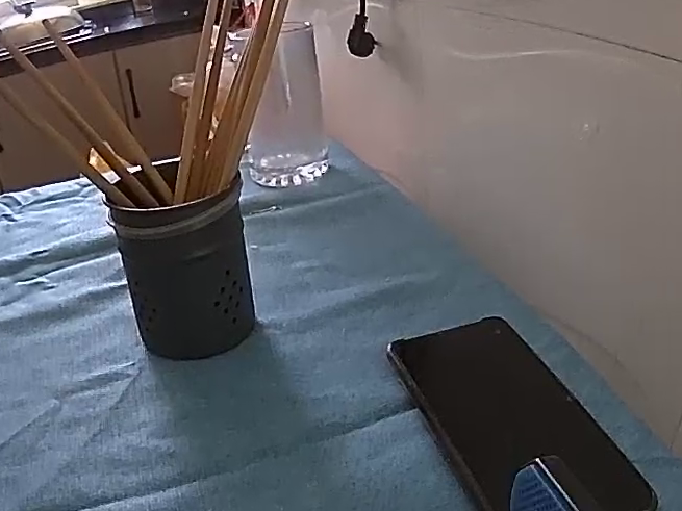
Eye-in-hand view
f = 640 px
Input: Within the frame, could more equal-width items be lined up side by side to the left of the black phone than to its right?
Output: Yes
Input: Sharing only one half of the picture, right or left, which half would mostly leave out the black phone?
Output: Left
